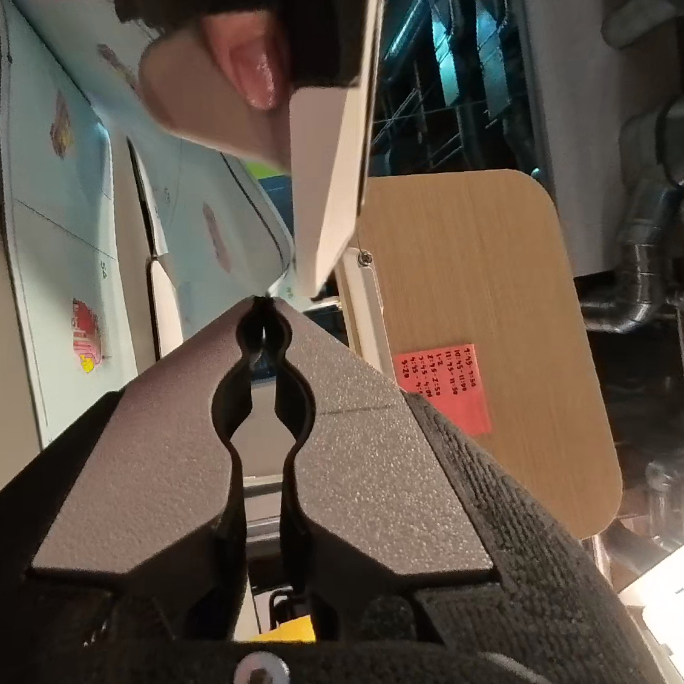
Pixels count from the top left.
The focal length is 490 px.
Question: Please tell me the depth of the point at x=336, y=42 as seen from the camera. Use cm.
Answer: ~9.9cm

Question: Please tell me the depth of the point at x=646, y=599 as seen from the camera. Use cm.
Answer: ~75.1cm

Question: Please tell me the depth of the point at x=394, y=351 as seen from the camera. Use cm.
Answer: ~41.5cm

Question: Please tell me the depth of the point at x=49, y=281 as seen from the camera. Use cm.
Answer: ~17.3cm

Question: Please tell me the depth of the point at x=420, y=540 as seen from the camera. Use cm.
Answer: ~7.1cm

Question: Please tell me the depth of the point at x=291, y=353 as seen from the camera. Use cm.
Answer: ~10.7cm

